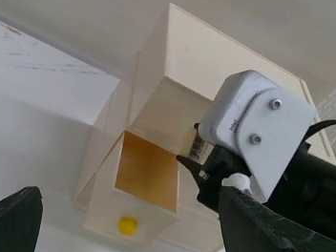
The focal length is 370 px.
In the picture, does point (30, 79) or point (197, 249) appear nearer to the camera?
point (197, 249)

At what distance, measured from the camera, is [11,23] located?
685 millimetres

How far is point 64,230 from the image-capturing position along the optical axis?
0.456 meters

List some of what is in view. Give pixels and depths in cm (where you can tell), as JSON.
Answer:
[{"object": "open drawer", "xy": [132, 191]}, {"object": "yellow knob", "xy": [127, 224], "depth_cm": 36.2}]

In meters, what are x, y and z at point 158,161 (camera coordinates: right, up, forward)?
(-0.012, -0.044, 0.460)

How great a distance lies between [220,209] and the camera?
0.485 feet

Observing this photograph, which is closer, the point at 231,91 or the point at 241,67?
the point at 231,91

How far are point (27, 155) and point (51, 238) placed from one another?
12.5 cm

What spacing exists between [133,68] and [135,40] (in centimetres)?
23.4

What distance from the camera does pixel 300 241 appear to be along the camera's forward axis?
0.088m

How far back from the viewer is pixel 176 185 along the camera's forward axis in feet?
1.301

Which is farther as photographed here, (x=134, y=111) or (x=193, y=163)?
(x=134, y=111)

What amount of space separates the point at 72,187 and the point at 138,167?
11.0 centimetres

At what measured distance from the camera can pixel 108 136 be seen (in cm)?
46.0

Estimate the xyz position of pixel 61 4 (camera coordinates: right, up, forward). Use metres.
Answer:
(-0.193, 0.219, 0.677)

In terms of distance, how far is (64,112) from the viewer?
0.597 m

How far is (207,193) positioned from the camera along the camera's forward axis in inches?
9.20

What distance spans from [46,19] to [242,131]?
611mm
